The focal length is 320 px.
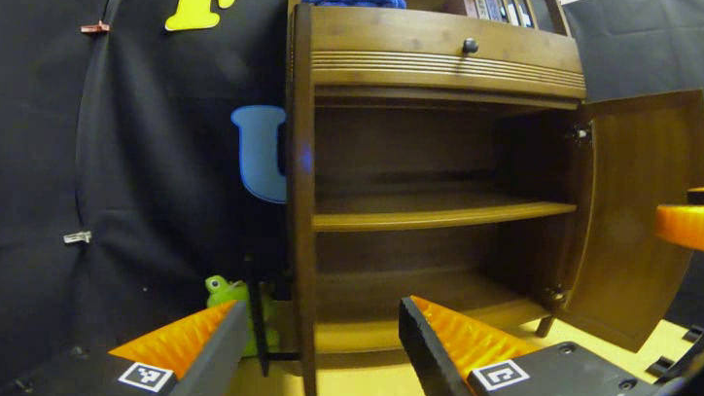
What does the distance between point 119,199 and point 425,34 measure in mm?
930

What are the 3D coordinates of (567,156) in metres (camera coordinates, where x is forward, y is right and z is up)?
(0.525, 0.446, 0.077)

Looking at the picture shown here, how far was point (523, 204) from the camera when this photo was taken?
0.561 metres

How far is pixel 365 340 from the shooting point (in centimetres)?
56.6

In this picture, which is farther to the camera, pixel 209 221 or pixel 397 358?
pixel 209 221

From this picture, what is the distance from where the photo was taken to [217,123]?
2.585ft

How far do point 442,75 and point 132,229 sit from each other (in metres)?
0.932

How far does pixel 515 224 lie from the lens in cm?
74.3

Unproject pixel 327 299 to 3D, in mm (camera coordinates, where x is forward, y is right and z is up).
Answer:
(754, -57, -294)

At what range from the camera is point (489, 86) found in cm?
43.8

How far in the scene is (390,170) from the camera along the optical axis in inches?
31.92

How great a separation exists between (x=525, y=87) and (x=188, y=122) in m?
0.837

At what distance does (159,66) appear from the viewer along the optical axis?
2.350ft

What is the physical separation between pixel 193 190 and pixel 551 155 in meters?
0.925

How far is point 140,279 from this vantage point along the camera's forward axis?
801 millimetres

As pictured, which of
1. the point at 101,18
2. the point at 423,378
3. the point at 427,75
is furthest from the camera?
the point at 101,18

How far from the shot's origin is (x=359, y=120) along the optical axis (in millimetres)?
788

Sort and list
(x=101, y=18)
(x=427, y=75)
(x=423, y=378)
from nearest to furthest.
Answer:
(x=423, y=378), (x=427, y=75), (x=101, y=18)

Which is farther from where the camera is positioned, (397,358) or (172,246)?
(172,246)

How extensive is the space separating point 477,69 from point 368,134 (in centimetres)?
39.9

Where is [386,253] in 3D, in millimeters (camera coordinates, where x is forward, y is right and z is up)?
(870, 99, -180)

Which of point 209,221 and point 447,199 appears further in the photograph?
point 209,221

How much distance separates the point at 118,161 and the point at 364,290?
824 mm
